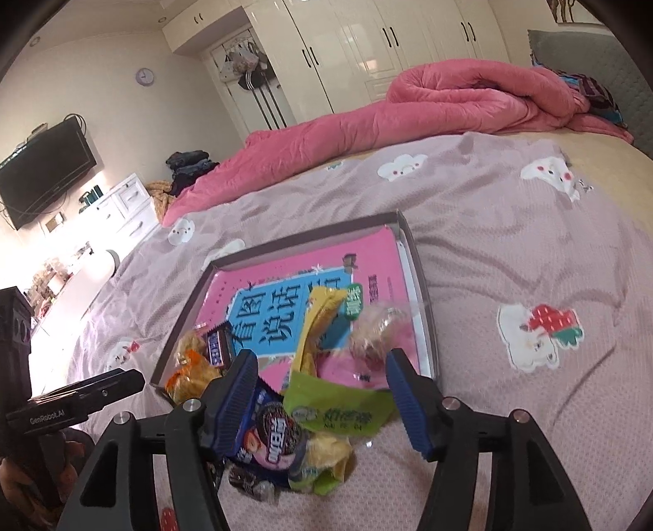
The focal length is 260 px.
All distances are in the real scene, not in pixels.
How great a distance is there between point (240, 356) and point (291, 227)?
1.137 feet

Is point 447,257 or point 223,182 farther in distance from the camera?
point 223,182

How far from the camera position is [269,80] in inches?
101.17

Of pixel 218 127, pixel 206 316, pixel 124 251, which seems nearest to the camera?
pixel 206 316

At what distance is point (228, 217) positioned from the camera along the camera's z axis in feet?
1.76

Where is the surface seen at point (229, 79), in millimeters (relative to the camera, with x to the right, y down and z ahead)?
(-1243, -2469, 2531)

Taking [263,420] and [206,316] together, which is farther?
[206,316]

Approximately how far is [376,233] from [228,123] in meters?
3.46

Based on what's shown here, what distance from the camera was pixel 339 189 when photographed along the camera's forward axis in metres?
0.44

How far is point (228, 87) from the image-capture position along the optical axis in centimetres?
264.7

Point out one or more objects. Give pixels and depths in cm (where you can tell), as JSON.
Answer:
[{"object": "green pack", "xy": [341, 406], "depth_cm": 14.9}, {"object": "blue Oreo pack", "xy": [272, 431], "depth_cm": 15.0}, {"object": "wall TV", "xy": [43, 174]}, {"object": "white dresser", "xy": [126, 208], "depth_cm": 125.1}]

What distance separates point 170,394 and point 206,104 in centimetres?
341.7

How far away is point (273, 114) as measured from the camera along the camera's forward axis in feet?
9.57

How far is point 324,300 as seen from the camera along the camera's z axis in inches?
9.19

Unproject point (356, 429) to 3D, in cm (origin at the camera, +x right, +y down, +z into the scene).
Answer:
(2.2, 11.6, 15.5)

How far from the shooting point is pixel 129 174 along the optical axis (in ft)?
5.06

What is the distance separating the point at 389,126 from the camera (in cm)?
63.4

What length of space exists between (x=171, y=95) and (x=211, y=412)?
3.12 m
